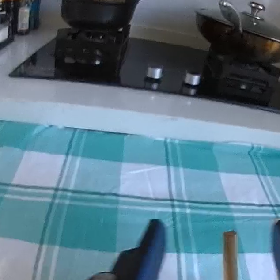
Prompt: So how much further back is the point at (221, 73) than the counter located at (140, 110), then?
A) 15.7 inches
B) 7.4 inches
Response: B

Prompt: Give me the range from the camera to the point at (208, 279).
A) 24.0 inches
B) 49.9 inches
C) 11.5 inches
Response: C

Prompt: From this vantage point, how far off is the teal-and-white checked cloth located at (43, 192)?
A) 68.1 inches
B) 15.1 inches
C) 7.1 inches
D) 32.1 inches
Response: B

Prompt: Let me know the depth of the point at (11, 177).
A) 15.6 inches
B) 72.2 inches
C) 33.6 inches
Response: A

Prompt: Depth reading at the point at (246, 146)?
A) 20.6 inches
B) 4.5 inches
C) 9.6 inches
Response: A

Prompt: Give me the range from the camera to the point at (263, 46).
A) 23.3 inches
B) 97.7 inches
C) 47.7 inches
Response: A

